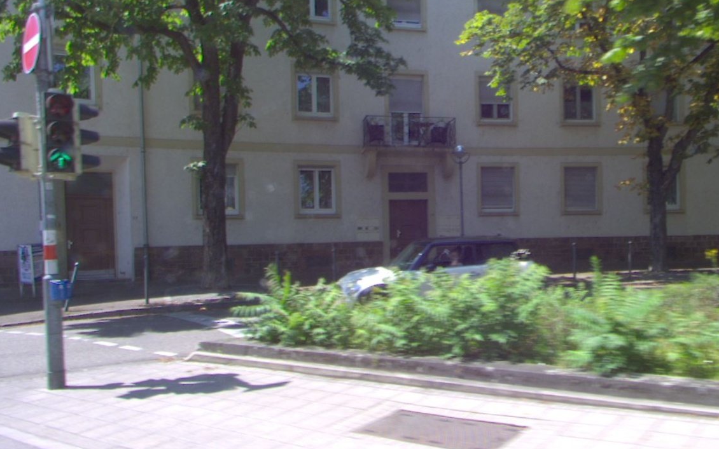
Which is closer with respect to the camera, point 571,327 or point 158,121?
point 571,327

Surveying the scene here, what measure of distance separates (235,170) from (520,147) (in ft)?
31.2

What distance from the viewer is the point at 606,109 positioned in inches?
690

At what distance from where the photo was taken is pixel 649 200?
21630mm

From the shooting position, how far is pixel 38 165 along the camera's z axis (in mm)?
7376

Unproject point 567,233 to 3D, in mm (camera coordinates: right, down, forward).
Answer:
(7357, 283, 21329)

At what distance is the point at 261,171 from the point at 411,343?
14.5 meters

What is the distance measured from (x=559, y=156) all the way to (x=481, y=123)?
9.85 feet

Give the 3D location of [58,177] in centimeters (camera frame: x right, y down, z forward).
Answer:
(-311, -47, 715)

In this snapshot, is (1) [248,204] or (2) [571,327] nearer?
(2) [571,327]

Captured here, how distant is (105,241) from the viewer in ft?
65.0

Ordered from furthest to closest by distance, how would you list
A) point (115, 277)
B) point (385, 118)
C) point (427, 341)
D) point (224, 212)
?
point (385, 118)
point (115, 277)
point (224, 212)
point (427, 341)

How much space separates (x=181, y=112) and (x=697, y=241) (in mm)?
17578

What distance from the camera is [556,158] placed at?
21348mm

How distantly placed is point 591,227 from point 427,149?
6548mm

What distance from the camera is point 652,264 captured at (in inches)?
703

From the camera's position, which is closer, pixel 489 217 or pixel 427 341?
pixel 427 341

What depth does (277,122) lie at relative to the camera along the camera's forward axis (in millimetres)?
20521

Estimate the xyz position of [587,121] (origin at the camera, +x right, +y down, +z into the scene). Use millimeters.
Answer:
(8144, -3560, 21499)

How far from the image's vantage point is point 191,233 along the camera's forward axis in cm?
1982

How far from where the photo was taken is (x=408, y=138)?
21.4 meters

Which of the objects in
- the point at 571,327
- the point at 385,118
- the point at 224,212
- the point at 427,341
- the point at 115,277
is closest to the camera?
the point at 571,327

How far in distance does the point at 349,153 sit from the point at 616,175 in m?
9.39
